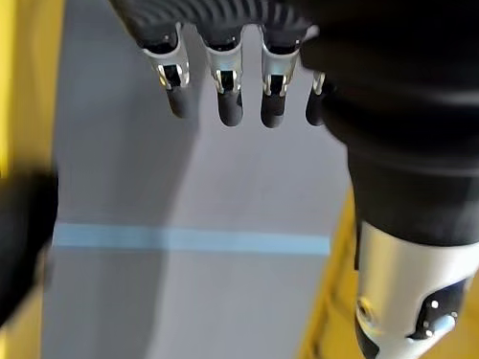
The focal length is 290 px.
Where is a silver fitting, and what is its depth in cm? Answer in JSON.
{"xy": [172, 61], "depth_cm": 15.0}
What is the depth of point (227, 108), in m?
0.182
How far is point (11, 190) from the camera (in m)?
0.274
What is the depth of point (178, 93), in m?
0.175
